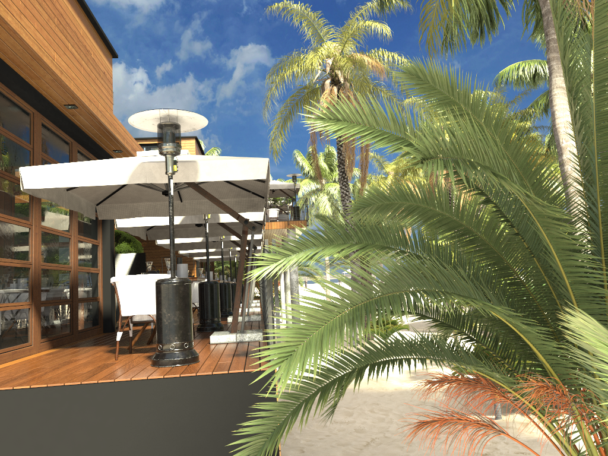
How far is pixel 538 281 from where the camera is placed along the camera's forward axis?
4226mm

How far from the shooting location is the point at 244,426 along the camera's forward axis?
3875 mm

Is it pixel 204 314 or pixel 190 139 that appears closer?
pixel 204 314

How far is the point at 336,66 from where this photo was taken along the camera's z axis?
66.8 feet

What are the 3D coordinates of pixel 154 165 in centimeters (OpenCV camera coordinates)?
(-147, -51, 515)

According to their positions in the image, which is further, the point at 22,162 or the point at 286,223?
the point at 286,223

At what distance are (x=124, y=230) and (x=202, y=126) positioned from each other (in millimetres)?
4646

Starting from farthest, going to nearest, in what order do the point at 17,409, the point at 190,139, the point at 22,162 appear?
the point at 190,139 > the point at 22,162 > the point at 17,409

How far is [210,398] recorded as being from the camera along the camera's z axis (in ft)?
12.7

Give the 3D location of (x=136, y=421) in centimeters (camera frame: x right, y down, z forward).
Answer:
(-122, 148, 382)

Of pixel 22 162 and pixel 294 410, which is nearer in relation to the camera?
pixel 294 410

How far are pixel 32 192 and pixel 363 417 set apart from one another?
6.81 m

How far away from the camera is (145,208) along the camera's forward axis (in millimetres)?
7448

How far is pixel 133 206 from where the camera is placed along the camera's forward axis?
7433 mm

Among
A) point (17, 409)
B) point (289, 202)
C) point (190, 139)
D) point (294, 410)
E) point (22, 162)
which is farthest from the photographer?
point (289, 202)

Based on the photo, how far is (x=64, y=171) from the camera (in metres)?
5.06

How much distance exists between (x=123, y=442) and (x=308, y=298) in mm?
2059

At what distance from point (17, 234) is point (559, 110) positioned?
32.3 feet

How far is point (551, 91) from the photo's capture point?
10748 millimetres

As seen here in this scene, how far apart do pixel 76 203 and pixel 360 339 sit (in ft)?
17.0

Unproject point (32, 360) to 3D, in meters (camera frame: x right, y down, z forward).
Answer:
(-2.76, 1.45, 5.36)

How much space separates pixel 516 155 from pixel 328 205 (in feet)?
150

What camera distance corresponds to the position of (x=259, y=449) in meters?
3.24
